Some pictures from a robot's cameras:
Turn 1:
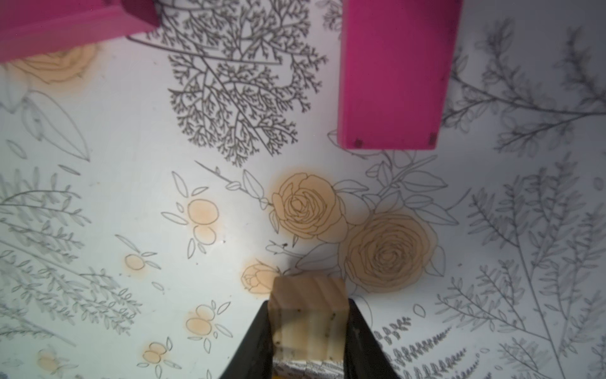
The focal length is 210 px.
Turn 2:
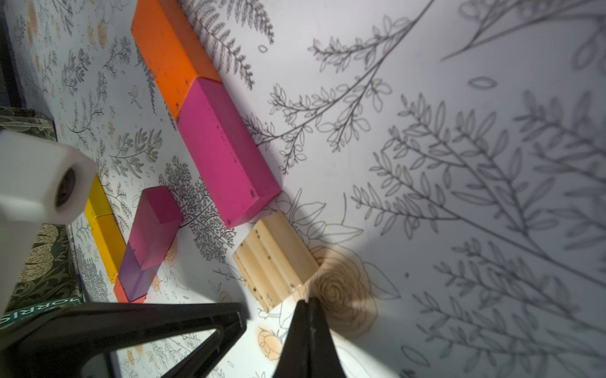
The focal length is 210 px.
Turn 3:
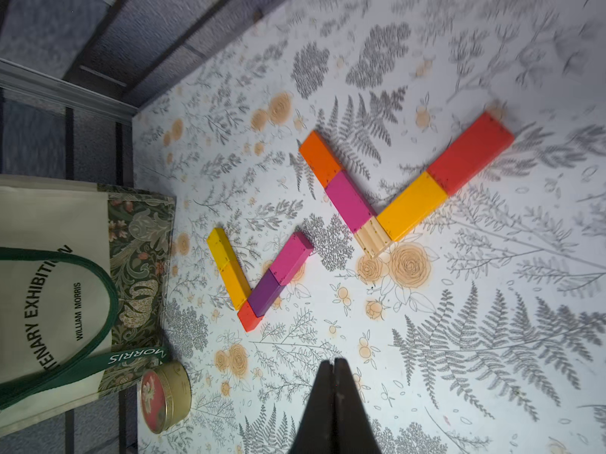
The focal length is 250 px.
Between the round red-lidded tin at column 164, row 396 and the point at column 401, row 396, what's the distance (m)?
0.389
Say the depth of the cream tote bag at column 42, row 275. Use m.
0.395
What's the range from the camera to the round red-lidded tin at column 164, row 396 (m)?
0.437
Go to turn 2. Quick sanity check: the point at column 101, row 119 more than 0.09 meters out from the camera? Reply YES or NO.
YES.
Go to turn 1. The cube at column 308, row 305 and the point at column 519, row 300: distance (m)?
0.104
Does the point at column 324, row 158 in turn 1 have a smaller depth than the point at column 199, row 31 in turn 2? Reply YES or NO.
YES.
